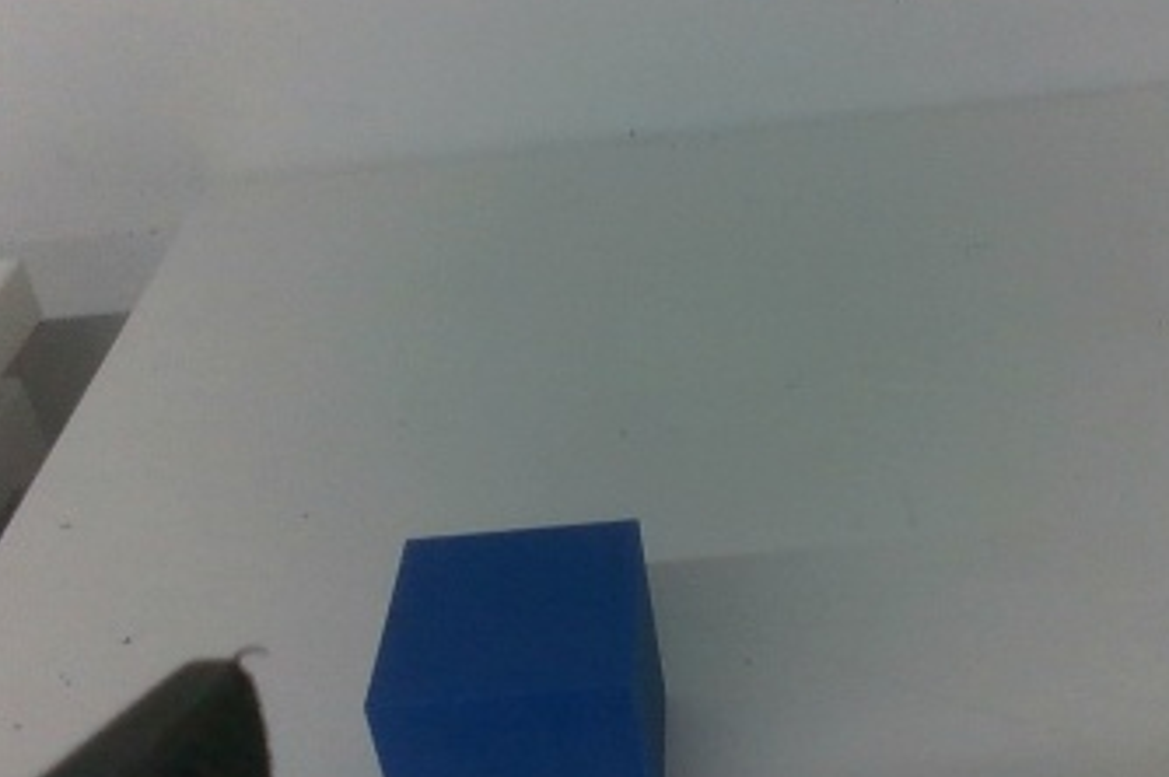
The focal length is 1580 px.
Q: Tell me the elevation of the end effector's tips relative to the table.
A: The drop is 16.2 centimeters.
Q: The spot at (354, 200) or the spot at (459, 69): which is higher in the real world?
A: It's the spot at (459, 69).
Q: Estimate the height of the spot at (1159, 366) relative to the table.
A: It's 0.0 centimeters up.
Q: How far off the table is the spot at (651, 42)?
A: It's 3.9 centimeters up.
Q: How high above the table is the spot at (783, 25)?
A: Its height is 4.0 centimeters.
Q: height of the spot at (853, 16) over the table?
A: It's 4.1 centimeters up.
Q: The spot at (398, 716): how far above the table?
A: Its height is 5.1 centimeters.
